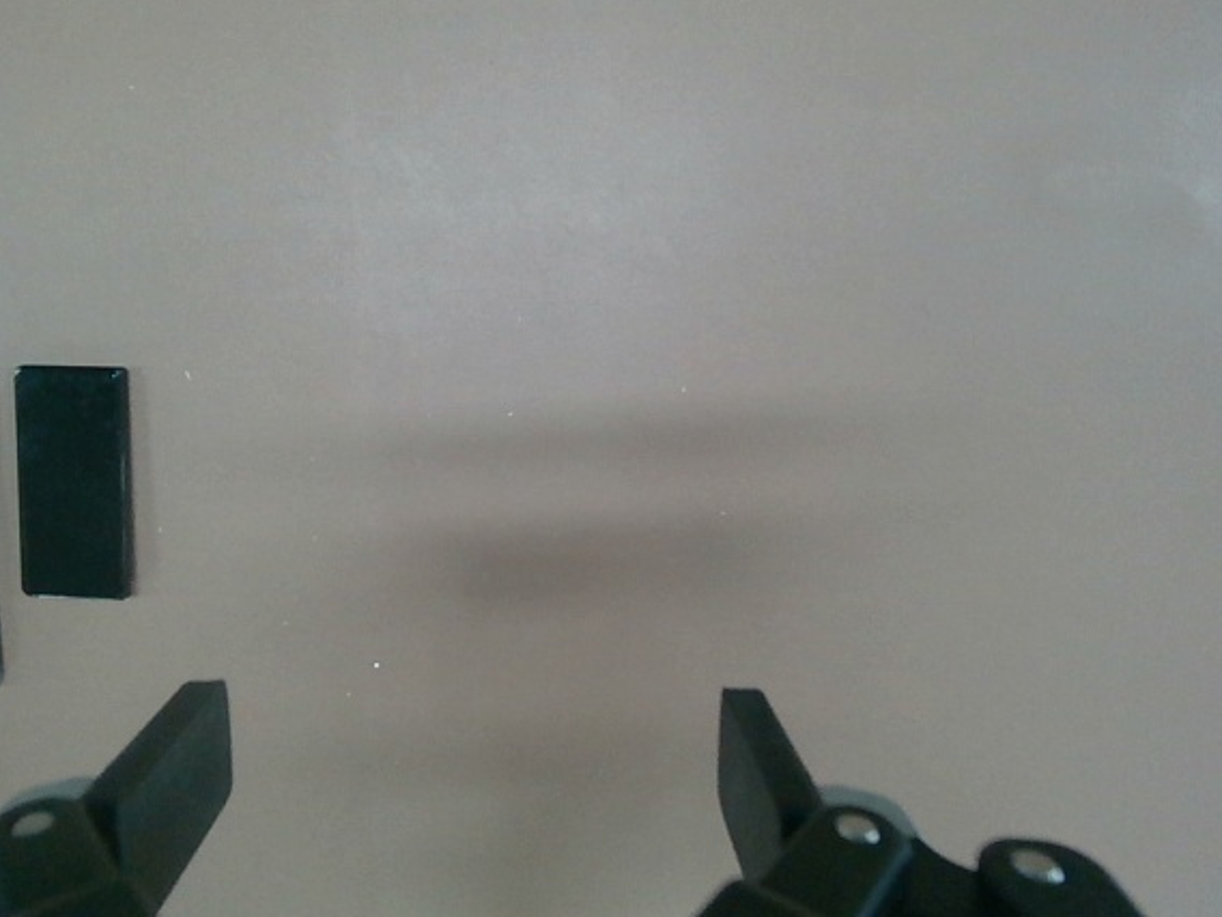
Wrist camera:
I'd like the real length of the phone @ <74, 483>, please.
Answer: I make the phone @ <74, 483> about 156 millimeters.
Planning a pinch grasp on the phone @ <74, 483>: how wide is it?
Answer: It measures about 75 millimeters.
